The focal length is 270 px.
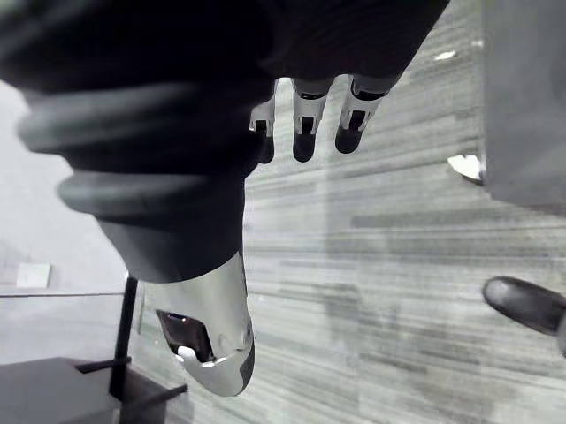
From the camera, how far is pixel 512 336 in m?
0.449

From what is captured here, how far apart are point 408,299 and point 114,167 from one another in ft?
1.986

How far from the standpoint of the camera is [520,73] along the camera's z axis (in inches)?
9.85

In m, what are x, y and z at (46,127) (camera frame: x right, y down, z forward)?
(-0.057, -0.023, 0.066)

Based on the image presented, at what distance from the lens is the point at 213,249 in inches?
3.75

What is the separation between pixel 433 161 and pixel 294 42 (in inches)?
24.45

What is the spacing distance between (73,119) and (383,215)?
627mm

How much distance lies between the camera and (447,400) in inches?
19.15

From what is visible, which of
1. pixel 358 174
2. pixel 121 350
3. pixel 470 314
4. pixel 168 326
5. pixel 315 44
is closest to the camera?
pixel 315 44

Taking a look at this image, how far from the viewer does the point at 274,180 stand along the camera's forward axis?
82.7cm

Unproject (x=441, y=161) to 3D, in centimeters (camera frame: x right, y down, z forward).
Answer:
(35.1, -12.7, 56.8)

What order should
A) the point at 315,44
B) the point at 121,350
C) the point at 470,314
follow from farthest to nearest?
the point at 121,350
the point at 470,314
the point at 315,44

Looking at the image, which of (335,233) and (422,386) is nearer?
(422,386)

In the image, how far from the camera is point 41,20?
0.050 metres

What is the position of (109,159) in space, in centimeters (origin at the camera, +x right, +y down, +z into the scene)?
(-4.3, -1.6, 7.0)

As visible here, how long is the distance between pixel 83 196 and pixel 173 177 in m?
0.026

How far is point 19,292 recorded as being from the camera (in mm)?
879

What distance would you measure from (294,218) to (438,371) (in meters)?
0.460

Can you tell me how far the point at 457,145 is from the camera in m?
0.555

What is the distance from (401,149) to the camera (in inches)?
24.43

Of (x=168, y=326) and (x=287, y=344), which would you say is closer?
(x=168, y=326)

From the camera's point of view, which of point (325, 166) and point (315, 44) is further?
point (325, 166)
